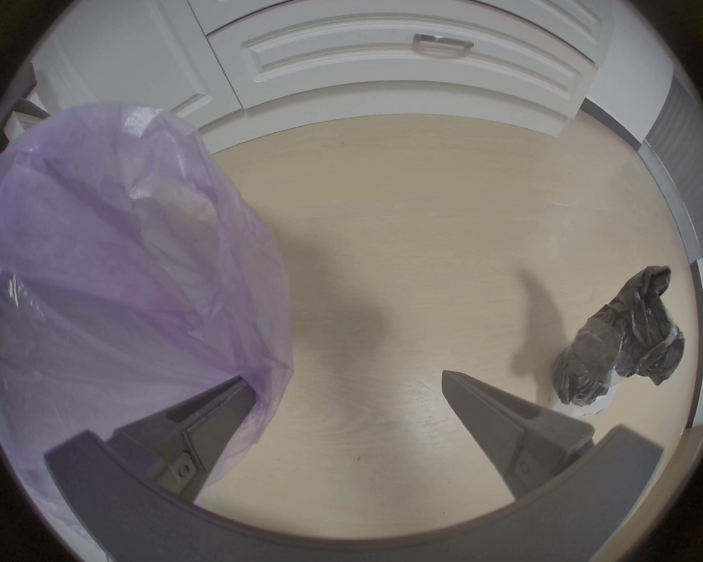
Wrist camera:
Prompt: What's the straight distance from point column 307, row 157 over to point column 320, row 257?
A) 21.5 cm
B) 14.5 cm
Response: A) 21.5 cm

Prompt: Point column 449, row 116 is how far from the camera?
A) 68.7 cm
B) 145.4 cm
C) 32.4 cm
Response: C) 32.4 cm

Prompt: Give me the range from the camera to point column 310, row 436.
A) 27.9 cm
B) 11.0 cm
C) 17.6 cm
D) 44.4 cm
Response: C) 17.6 cm

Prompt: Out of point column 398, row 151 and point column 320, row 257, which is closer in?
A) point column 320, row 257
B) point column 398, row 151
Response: A) point column 320, row 257

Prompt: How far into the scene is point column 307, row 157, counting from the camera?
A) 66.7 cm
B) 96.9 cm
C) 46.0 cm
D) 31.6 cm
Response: D) 31.6 cm

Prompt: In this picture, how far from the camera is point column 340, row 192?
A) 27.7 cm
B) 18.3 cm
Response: A) 27.7 cm

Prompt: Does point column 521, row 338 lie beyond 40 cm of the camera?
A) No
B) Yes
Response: A) No

